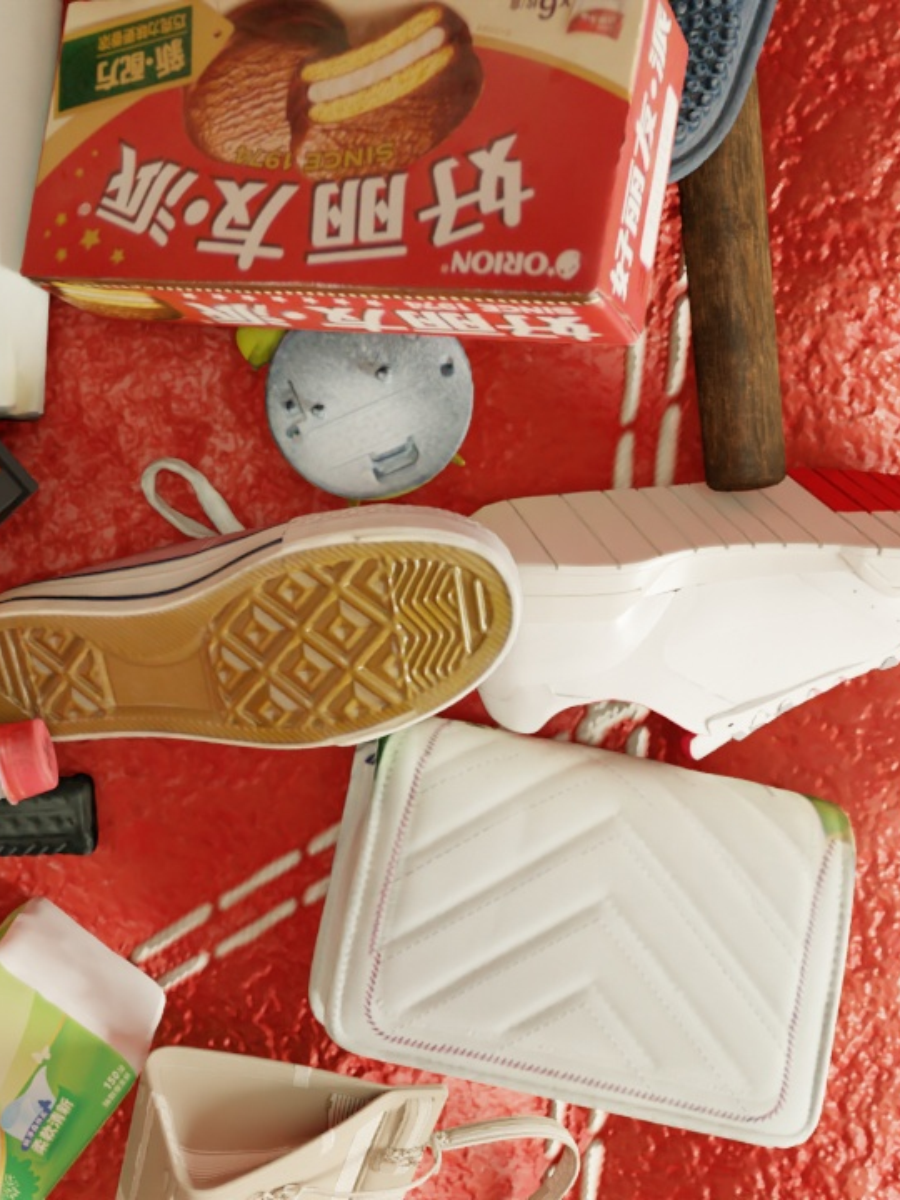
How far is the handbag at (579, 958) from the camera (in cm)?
62.7
